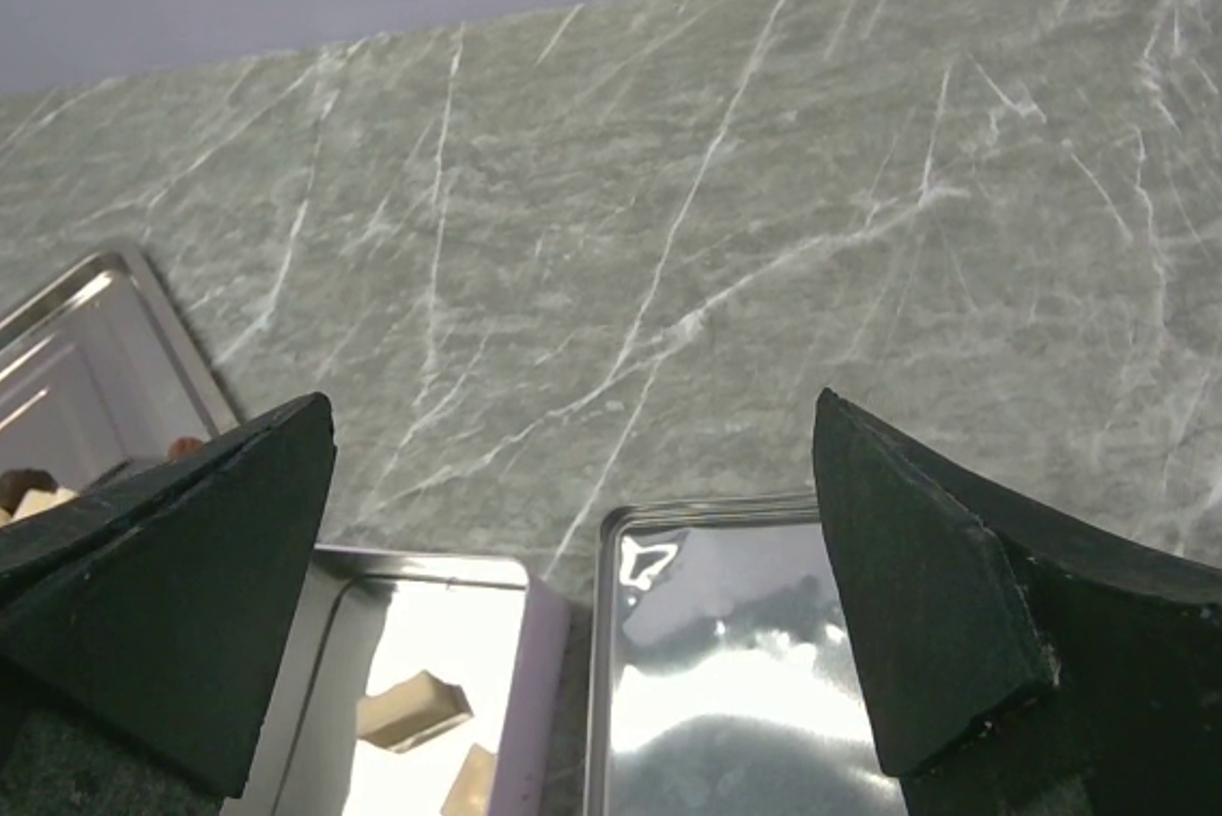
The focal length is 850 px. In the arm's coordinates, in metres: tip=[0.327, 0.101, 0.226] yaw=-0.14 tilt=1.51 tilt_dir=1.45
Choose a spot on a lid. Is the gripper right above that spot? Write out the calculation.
Lid: pixel (754, 705)
Where the gripper would land: (767, 687)
Gap right in the image ≈ -0.005 m
Gap up in the image ≈ -0.006 m
Image right, in the arm's axes = (cos(yaw), sin(yaw)) = (cos(-0.14), sin(-0.14)) = (0.990, -0.140)
Image up, in the arm's axes = (-sin(yaw), cos(yaw)) = (0.140, 0.990)
Move = gap right · image right + gap up · image up = -0.005 · (0.990, -0.140) + (-0.006) · (0.140, 0.990) = (-0.006, -0.005) m
Target = tip + move = (0.327, 0.101) + (-0.006, -0.005) = (0.321, 0.096) m
Distance to move = √((-0.006)² + (-0.005)²) = 0.008 m
Lined up (within 0.02 m)? 0.008 < 0.02, so yes
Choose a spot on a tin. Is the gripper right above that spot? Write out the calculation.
Tin: pixel (538, 662)
Where the gripper would land: (767, 687)
Gap right in the image ≈ -0.081 m
Gap up in the image ≈ 0.008 m
Image right, in the arm's axes = (cos(yaw), sin(yaw)) = (cos(-0.14), sin(-0.14)) = (0.990, -0.140)
Image up, in the arm's axes = (-sin(yaw), cos(yaw)) = (0.140, 0.990)
Move = gap right · image right + gap up · image up = -0.081 · (0.990, -0.140) + 0.008 · (0.140, 0.990) = (-0.079, 0.019) m
Target = tip + move = (0.327, 0.101) + (-0.079, 0.019) = (0.248, 0.120) m
Distance to move = √((-0.079)² + 0.019²) = 0.081 m
Lined up (within 0.02 m)? 0.081 ≥ 0.02, so no
